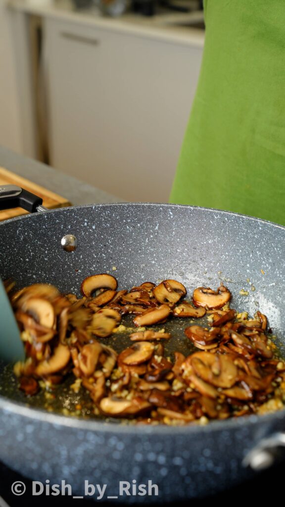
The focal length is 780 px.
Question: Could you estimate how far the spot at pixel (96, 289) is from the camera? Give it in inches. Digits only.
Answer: 27.7

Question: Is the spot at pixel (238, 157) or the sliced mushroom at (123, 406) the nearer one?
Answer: sliced mushroom at (123, 406)

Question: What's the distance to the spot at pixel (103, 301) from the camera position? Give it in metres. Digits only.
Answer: 0.691

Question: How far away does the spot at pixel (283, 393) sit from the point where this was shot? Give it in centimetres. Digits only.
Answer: 62.9

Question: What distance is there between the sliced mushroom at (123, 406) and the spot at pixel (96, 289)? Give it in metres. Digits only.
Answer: 0.134

